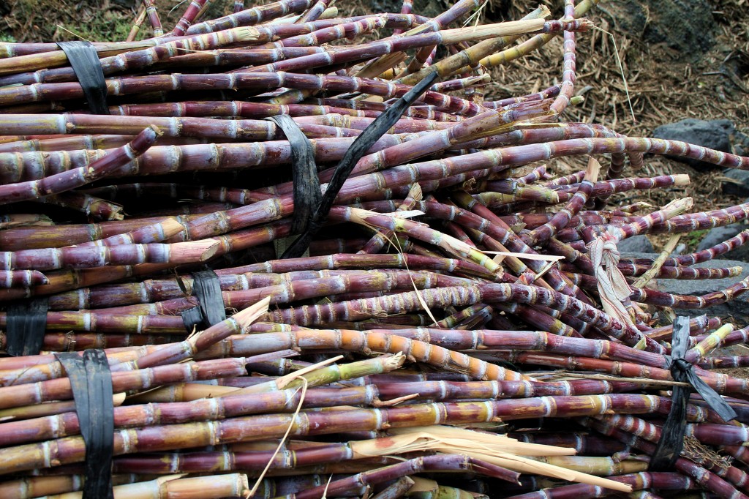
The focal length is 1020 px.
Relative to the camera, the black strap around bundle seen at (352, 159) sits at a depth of 1.41 metres.
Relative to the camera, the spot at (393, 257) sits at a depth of 1.45 metres.
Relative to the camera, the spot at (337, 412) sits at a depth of 1.31 metres.
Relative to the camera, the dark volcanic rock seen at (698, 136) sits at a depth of 2.59 metres.
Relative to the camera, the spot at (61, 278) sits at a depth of 1.33 metres.
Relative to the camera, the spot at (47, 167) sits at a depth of 1.33 metres.
